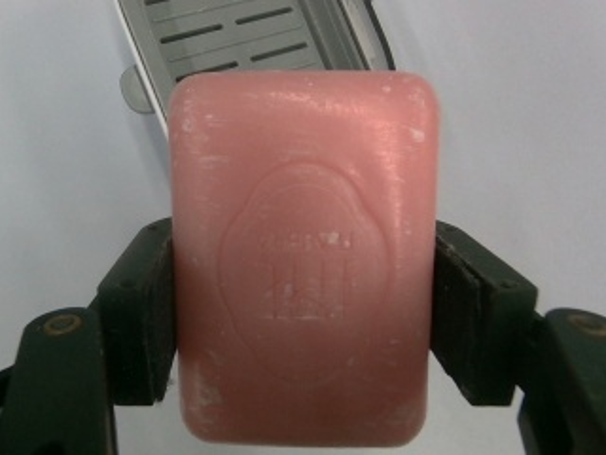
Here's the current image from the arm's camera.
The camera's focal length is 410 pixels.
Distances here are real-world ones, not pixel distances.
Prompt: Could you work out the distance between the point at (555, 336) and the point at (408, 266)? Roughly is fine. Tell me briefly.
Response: Around 1 inch.

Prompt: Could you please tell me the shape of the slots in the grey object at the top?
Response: Long and narrow

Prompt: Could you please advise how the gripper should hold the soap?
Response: Please hold it by its sides with a gentle but firm grip, as soap can be slippery or get dented.

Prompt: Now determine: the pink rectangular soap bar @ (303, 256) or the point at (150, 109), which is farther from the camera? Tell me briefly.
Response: It would be the point at (150, 109).

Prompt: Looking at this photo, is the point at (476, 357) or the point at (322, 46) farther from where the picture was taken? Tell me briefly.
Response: The point at (322, 46) is more distant.

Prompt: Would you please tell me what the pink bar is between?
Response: The pink bar is between the two dark gripper fingers.

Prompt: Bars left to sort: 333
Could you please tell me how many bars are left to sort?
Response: There are 333 bars left to sort.

